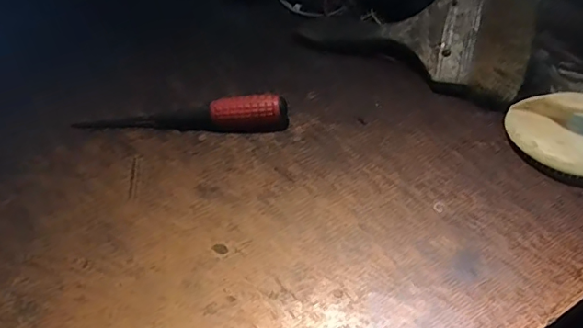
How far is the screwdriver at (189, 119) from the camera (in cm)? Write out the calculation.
Edge pixels: (72, 124), (288, 123)
Real span parallel to the image plane ≈ 16.8 cm
Span in the image = √((288 − 72)² + (124 − 123)²) = 216 px
Focal length ≈ 530 px
Depth = focal length × real span / span in the image = 530 × 16.8 / 216 = 41.2 cm
